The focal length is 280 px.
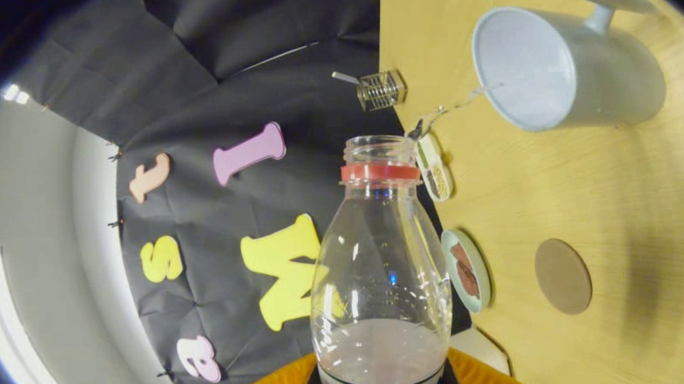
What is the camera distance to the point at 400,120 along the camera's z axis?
0.852 meters

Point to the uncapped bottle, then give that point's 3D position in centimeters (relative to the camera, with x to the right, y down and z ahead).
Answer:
(379, 298), at (1.3, 4.2, 9.1)

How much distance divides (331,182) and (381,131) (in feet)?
0.793

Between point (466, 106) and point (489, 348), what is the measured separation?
53.7 cm

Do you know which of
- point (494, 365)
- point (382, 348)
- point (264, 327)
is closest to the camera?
point (382, 348)

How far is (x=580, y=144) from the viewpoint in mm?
203

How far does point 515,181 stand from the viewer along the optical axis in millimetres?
354

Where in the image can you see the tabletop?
[680,264]

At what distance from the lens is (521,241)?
367mm

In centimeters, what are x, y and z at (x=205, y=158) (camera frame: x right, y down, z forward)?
(-54.0, -17.2, 102.3)

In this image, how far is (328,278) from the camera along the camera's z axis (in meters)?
0.101

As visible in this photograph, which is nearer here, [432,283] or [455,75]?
[432,283]

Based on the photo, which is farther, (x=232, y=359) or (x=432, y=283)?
(x=232, y=359)

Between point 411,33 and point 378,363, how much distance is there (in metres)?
0.636

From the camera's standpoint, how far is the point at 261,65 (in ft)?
3.499

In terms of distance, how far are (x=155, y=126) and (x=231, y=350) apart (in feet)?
3.982

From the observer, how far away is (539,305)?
330mm

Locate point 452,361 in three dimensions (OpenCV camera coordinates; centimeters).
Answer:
(4.9, 8.7, 9.9)

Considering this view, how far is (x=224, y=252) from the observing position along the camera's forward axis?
91.7 centimetres
